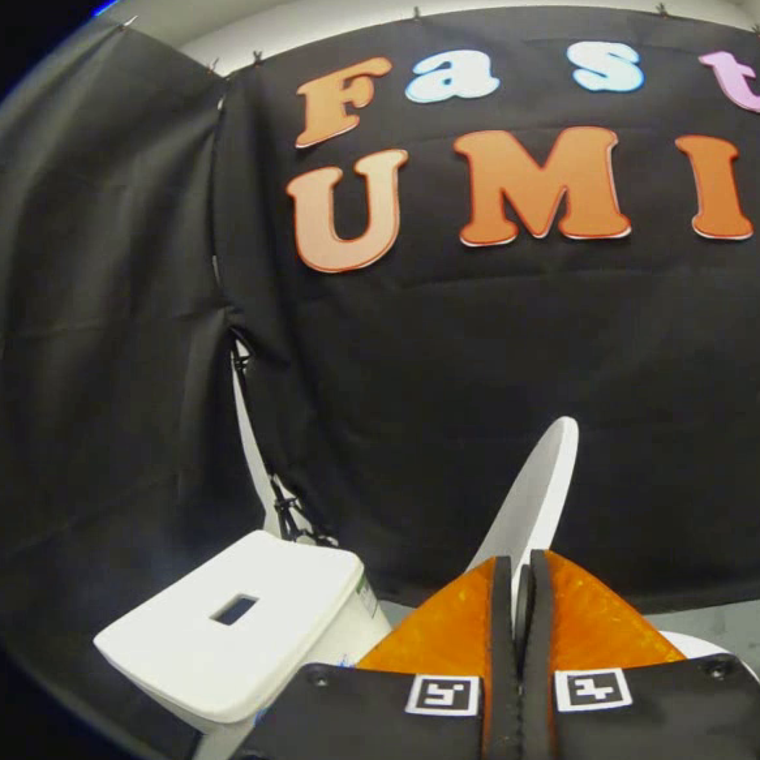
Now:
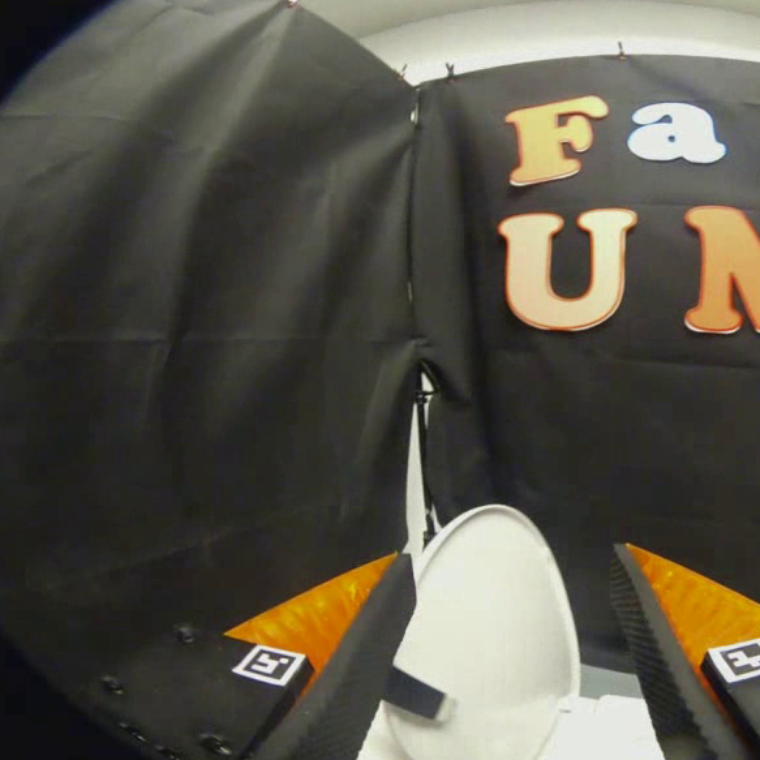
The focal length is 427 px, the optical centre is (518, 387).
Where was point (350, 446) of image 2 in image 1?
[176, 418]
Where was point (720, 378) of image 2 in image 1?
[507, 288]
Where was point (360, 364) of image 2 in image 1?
[173, 338]
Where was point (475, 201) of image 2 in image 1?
[270, 170]
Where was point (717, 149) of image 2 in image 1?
[491, 83]
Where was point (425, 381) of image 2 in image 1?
[240, 346]
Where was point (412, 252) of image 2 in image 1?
[213, 227]
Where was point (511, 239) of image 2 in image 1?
[297, 196]
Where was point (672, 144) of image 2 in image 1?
[447, 85]
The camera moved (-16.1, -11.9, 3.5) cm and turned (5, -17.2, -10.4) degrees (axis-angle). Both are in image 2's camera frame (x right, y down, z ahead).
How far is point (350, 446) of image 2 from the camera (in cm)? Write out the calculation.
Match in image 1: (176, 418)
Lens distortion: too large to triangulate
Depth ≈ 92.3 cm
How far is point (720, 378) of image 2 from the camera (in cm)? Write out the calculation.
Match in image 1: (507, 288)
Lens distortion: too large to triangulate
Depth ≈ 85.9 cm
